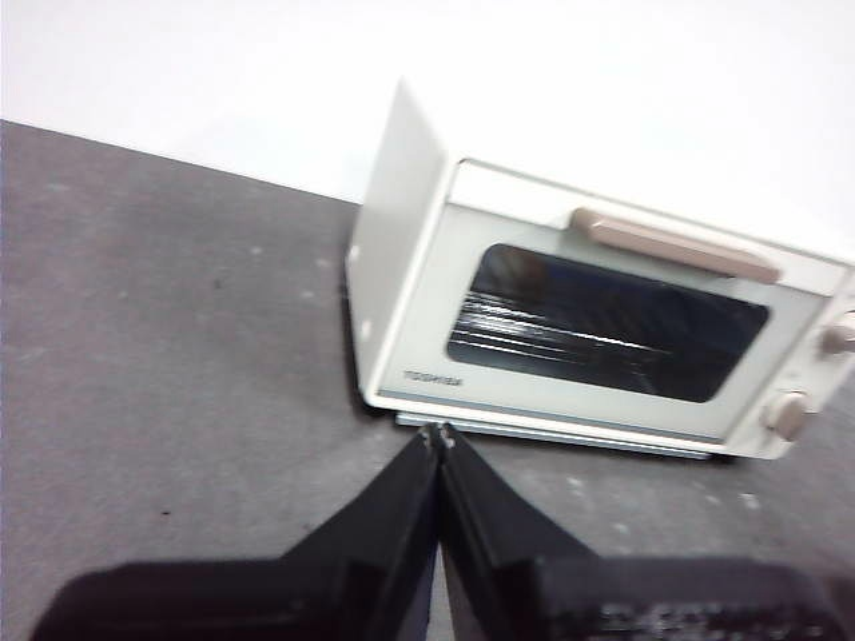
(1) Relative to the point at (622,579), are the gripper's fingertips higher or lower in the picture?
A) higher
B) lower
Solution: A
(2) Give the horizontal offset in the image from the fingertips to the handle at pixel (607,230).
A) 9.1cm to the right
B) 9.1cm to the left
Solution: A
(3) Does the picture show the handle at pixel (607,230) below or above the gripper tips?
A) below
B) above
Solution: B
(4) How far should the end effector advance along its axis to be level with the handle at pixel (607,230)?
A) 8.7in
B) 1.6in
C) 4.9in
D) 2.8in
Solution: A
